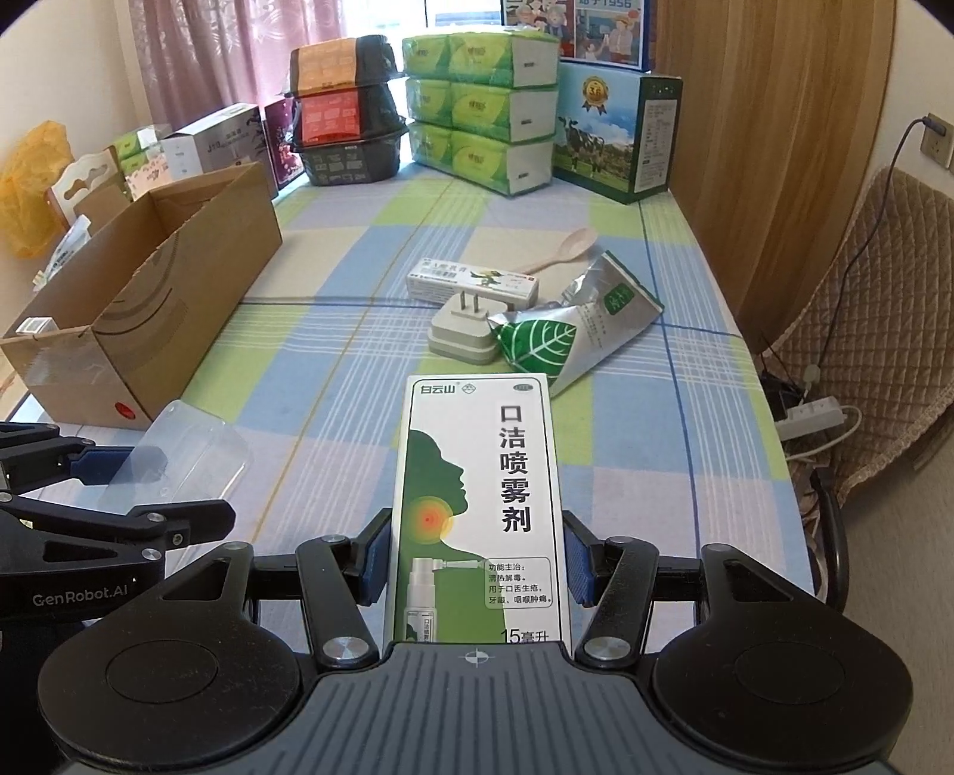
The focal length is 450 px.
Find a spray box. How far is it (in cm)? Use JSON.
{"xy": [477, 495], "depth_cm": 13.0}
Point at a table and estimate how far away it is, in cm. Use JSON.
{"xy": [334, 357], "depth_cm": 39.1}
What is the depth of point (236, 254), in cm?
43.6
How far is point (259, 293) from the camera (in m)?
0.470
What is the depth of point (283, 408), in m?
0.353
